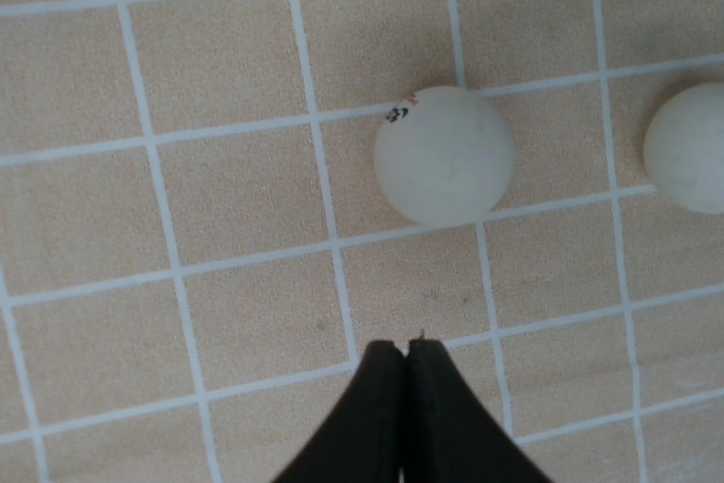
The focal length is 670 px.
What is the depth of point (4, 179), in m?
0.186
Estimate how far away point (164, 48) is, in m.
0.190
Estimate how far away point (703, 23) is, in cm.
22.2
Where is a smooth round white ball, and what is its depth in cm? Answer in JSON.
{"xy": [442, 142], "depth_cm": 17.3}
